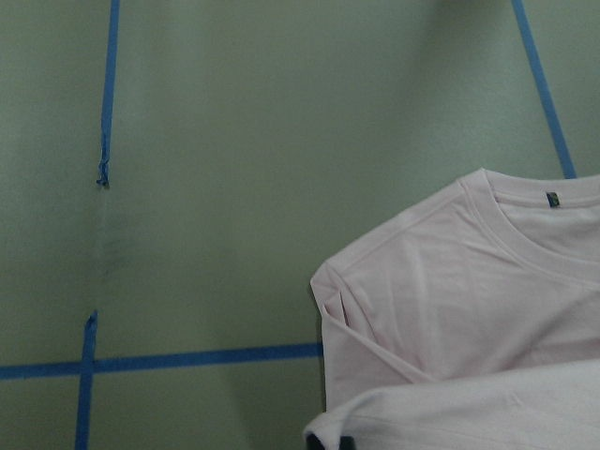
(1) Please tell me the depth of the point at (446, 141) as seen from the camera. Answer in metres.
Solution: 0.378 m.
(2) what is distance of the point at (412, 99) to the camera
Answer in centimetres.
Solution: 39.2 cm.
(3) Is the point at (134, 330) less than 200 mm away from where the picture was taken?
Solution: No.
